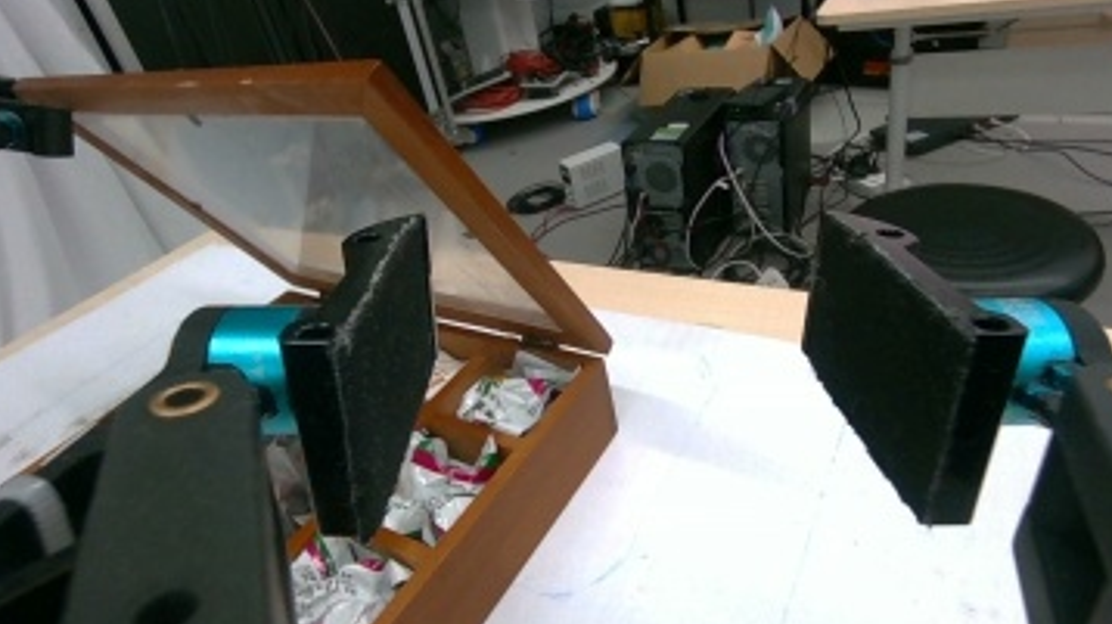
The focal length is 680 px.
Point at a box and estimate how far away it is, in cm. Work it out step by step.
Pixel: (697, 60)
Edge pixels: (645, 71), (823, 42)
Span in the image = sqrt((823 - 645)^2 + (71 - 42)^2) = 180 px
True span ≈ 65.5 cm
Depth = focal length * true span / span in the image = 680 * 65.5 / 180 = 247.4 cm
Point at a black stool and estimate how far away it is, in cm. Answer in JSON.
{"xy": [1011, 246], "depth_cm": 82.3}
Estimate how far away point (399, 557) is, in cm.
26.4
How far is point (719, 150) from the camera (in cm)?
172.3
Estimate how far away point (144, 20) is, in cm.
172.6
